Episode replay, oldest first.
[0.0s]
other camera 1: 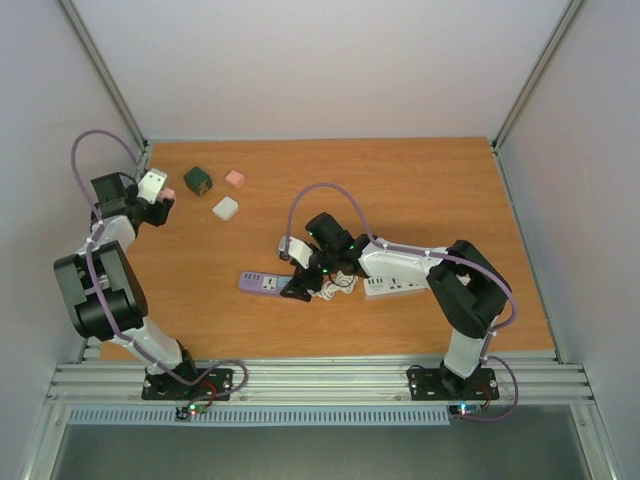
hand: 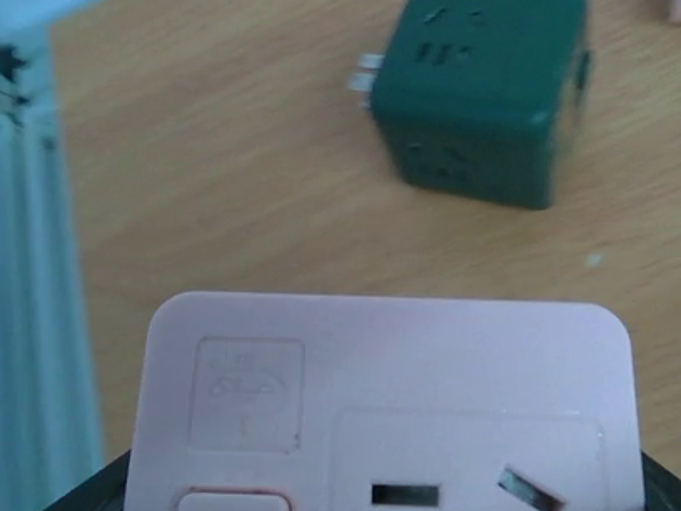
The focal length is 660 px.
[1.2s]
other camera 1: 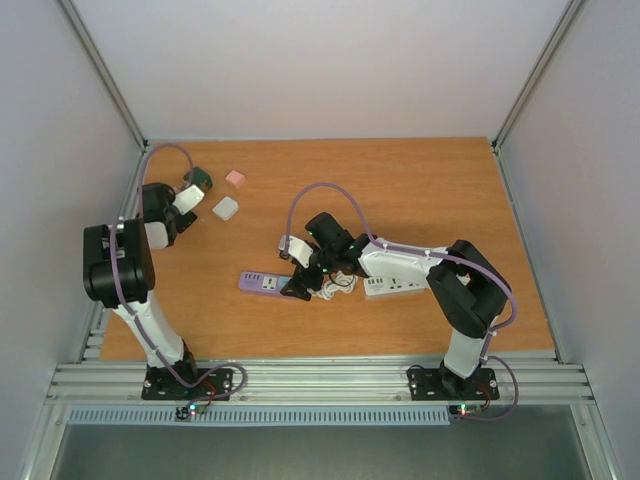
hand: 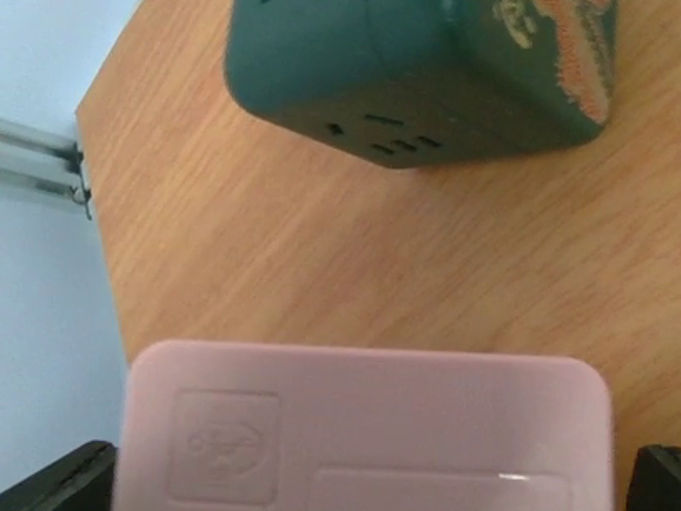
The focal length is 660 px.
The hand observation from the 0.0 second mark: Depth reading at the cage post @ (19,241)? Estimated at 0.325 m.
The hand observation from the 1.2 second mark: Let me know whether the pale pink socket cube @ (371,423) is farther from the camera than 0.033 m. Yes
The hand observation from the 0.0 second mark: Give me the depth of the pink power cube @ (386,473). Looks like 0.074 m.
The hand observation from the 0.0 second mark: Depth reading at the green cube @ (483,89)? It's 0.186 m away.
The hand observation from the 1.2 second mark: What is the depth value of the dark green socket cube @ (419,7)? It's roughly 0.093 m from the lens.
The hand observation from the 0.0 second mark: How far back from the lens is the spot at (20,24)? That's 0.371 m.
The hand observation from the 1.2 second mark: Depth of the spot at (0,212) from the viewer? It's 0.336 m away.
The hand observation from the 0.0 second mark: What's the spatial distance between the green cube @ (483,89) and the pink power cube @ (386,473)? They're about 0.138 m apart.
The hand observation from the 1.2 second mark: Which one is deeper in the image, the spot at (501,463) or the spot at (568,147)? It's the spot at (568,147).
